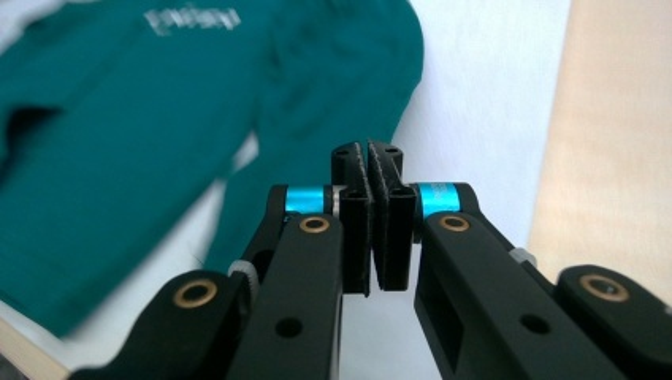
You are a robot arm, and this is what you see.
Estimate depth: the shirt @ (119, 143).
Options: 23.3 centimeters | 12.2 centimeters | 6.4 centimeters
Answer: 23.3 centimeters
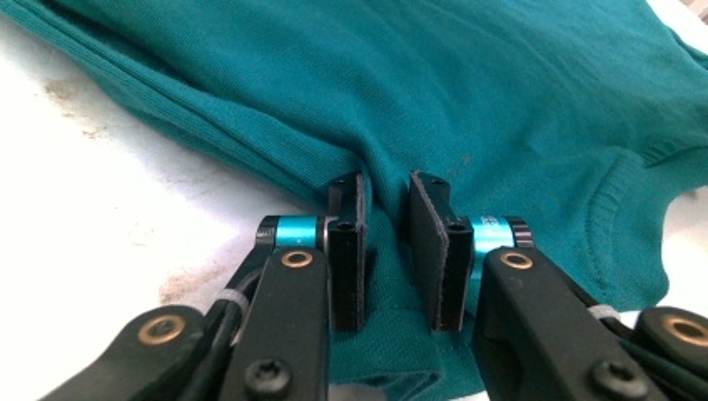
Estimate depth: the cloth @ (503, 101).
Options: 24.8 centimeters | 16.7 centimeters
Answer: 16.7 centimeters
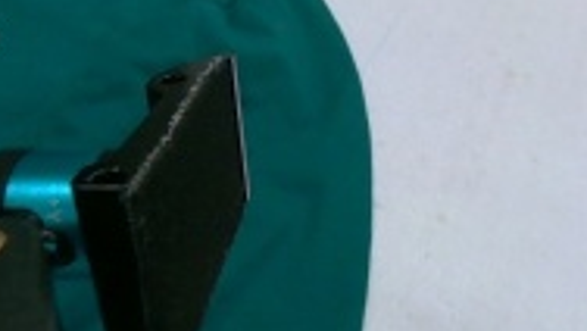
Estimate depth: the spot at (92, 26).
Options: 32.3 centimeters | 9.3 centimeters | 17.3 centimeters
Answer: 32.3 centimeters
